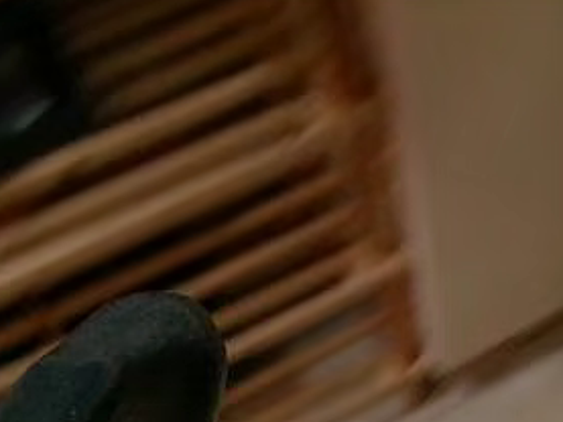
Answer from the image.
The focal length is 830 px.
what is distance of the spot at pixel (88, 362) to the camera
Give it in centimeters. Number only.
7.8
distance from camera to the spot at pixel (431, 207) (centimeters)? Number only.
68.5
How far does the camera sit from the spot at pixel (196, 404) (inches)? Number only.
3.8
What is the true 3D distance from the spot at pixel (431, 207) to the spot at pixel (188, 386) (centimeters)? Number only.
60.9
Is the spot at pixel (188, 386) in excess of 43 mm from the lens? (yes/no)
yes
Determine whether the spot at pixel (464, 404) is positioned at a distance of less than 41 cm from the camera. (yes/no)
no
